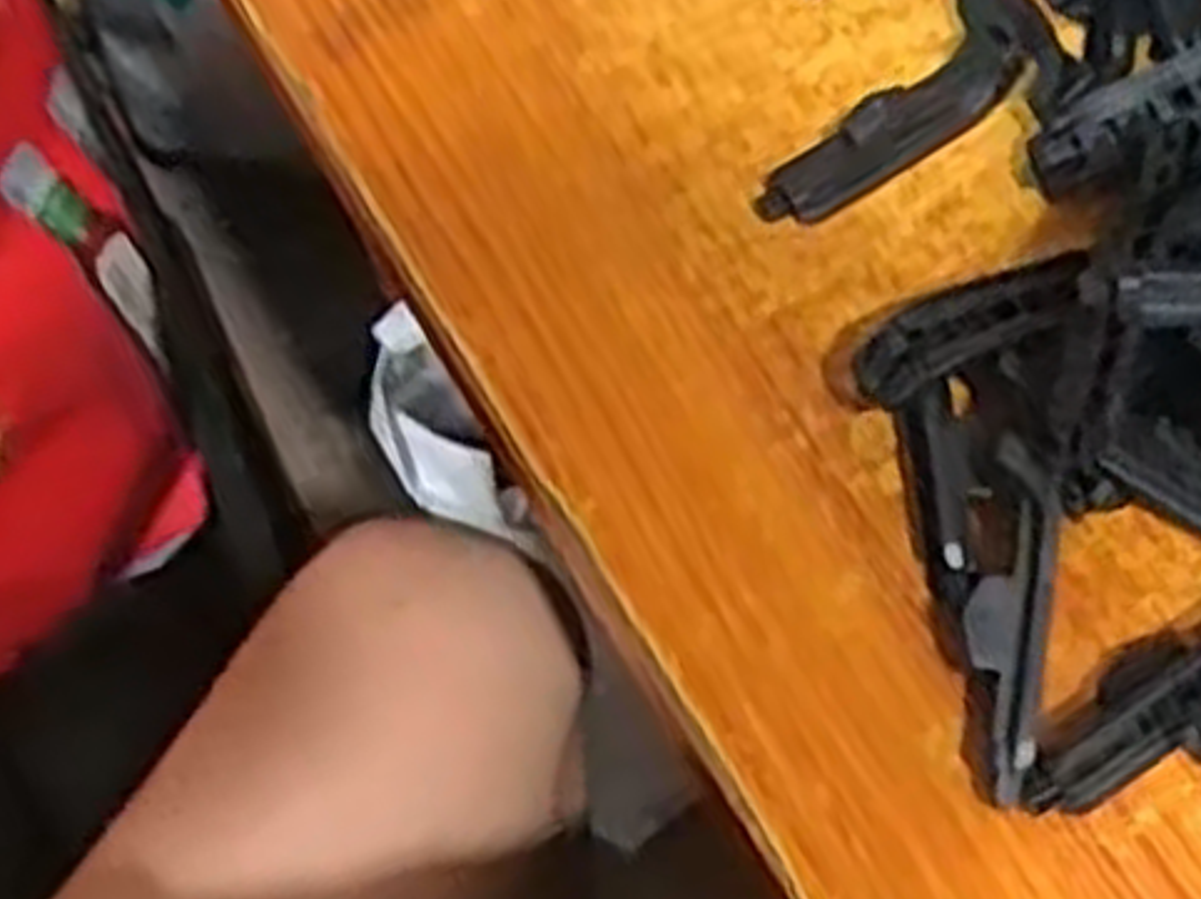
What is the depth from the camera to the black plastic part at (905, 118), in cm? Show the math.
Edges: (759, 220), (1021, 53)
True size across the line of sight ~ 7.6 cm
Apparent size = sqrt((1021 - 759)**2 + (220 - 53)**2) = 311 px
Focal length ~ 1810 px
Distance from the camera = focal length * true size / apparent size = 1810 * 7.6 / 311 = 44.2 cm
